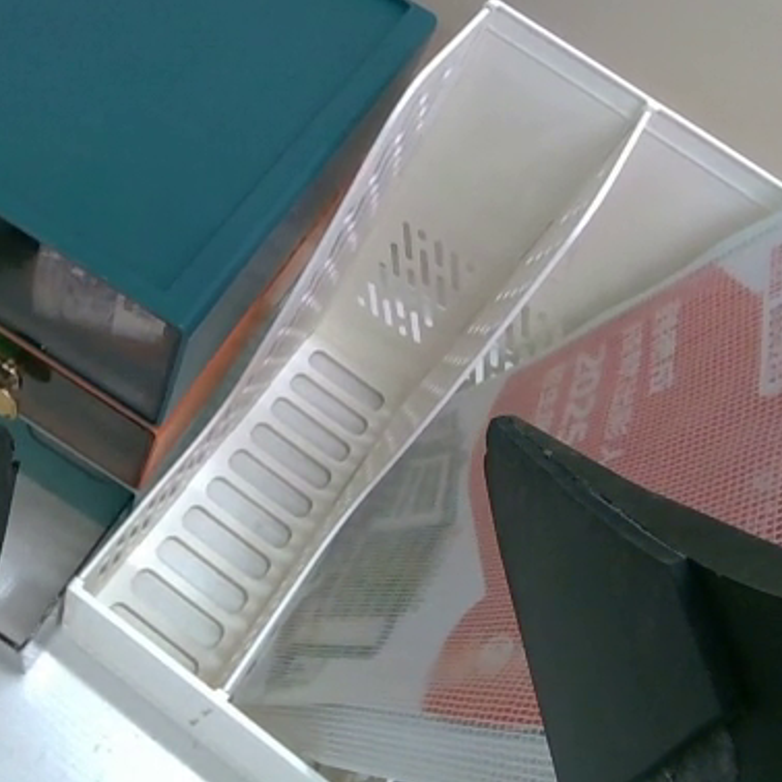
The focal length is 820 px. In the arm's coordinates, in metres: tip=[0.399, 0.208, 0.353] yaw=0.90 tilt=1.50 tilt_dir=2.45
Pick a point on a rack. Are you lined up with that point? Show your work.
Rack: at (294, 452)
Where the gripper would land if it went straight down: (103, 741)
Offset right in the picture ≈ 0.100 m
Offset up in the picture ≈ 0.166 m
Picture right, in the arm's axes = (cos(yaw), sin(yaw)) = (cos(0.90), sin(0.90)) = (0.622, 0.783)
Picture up, in the arm's axes = (-sin(yaw), cos(yaw)) = (-0.783, 0.622)
Move = offset right × picture right + offset up × picture up = 0.100 × (0.622, 0.783) + 0.166 × (-0.783, 0.622) = (-0.068, 0.182) m
Target = tip + move = (0.399, 0.208) + (-0.068, 0.182) = (0.331, 0.390) m
Distance to move = √((-0.068)² + 0.182²) = 0.194 m
Lined up (within 0.02 m)? 0.194 ≥ 0.02, so no
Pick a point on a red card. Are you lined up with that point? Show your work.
Red card: at (770, 431)
Where the gripper would land if it went straight down: (103, 741)
Offset right in the picture ≈ 0.178 m
Offset up in the picture ≈ 0.049 m
Picture right, in the arm's axes = (cos(yaw), sin(yaw)) = (cos(0.90), sin(0.90)) = (0.622, 0.783)
Picture up, in the arm's axes = (-sin(yaw), cos(yaw)) = (-0.783, 0.622)
Move = offset right × picture right + offset up × picture up = 0.178 × (0.622, 0.783) + 0.049 × (-0.783, 0.622) = (0.072, 0.170) m
Target = tip + move = (0.399, 0.208) + (0.072, 0.170) = (0.471, 0.378) m
Distance to move = √(0.072² + 0.170²) = 0.185 m
Lined up (within 0.02 m)? 0.185 ≥ 0.02, so no
